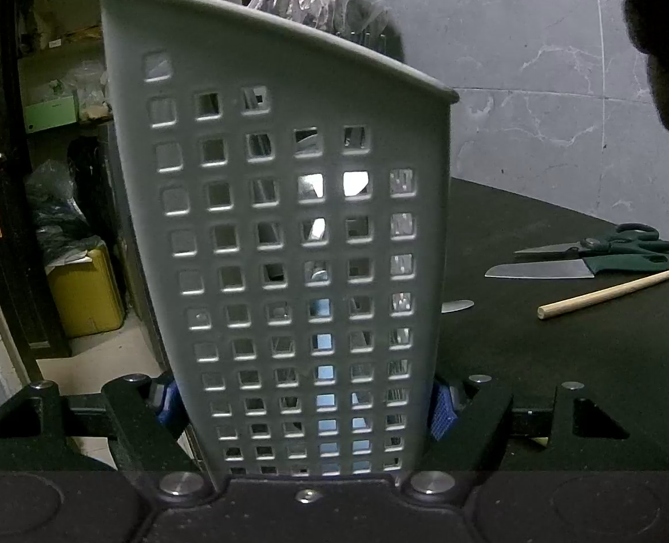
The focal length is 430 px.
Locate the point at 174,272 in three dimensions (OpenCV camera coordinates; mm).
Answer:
(-31, 0, 79)

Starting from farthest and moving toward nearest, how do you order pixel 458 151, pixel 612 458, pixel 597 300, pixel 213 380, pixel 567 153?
1. pixel 458 151
2. pixel 567 153
3. pixel 597 300
4. pixel 213 380
5. pixel 612 458

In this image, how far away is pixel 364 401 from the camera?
0.325 ft

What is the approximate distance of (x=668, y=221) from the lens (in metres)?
0.361

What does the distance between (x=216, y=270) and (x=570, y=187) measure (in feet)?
1.692

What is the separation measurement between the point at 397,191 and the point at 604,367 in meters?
0.202

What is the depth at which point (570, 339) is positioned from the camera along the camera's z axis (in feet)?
0.764

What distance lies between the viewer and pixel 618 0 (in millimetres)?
320

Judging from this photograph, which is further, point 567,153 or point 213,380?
point 567,153

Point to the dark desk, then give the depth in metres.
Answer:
(590,360), 0.210 metres

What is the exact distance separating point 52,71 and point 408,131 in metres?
2.049

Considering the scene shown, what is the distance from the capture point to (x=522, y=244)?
37.8 cm

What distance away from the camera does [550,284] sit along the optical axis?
0.301 meters

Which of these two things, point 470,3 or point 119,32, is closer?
point 119,32

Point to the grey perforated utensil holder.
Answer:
[287, 229]

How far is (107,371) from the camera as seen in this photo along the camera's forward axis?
1.416 meters

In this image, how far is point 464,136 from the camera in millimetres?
607

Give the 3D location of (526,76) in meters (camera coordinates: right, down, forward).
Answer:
(0.254, -0.249, 0.475)

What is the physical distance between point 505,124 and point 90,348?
168.1 cm
